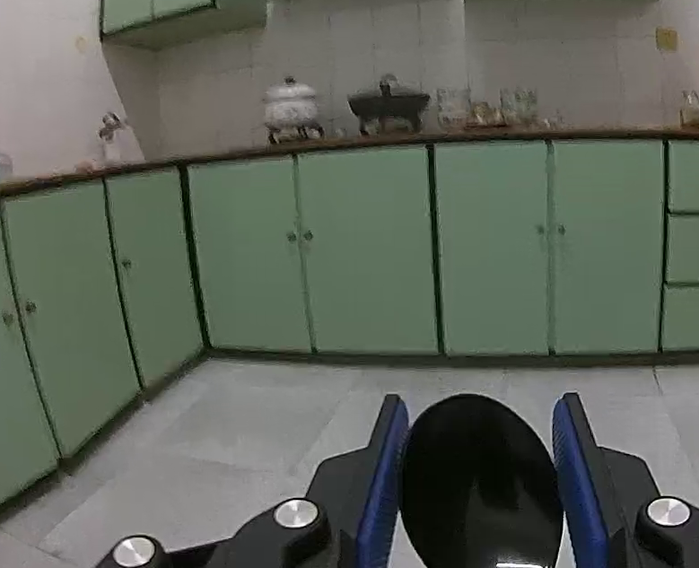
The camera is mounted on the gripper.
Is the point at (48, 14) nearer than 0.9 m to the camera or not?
no
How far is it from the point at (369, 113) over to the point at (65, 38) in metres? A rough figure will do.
1.4 m
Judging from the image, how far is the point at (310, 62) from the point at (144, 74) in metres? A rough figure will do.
0.9 m
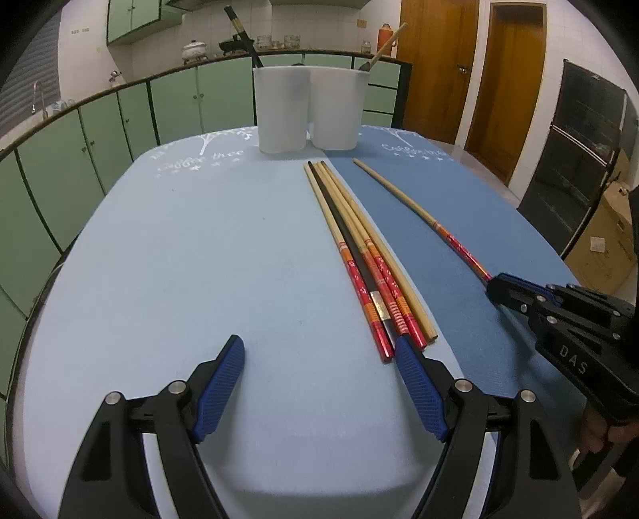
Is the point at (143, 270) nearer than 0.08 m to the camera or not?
no
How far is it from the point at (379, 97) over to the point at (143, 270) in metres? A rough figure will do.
2.0 m
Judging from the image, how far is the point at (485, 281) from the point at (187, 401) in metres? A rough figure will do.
0.2 m
